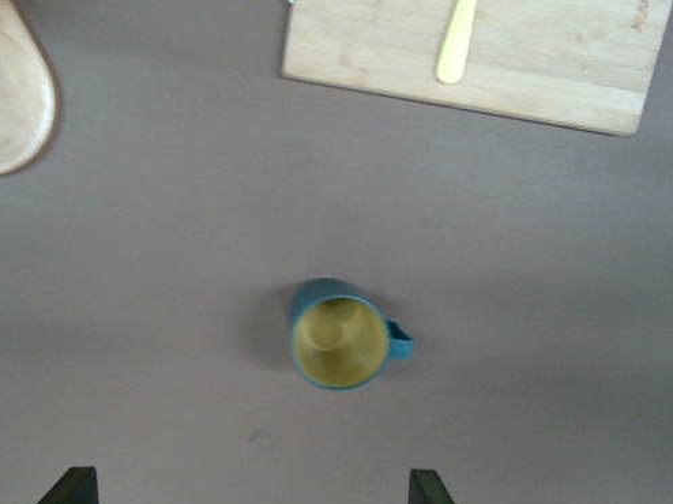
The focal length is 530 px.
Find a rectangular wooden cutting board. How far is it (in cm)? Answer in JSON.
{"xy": [568, 38], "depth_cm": 46.3}
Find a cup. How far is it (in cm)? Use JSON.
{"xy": [343, 341], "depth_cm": 52.1}
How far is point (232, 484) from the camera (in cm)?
55.8
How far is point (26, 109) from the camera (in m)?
0.465
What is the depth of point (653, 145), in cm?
50.3
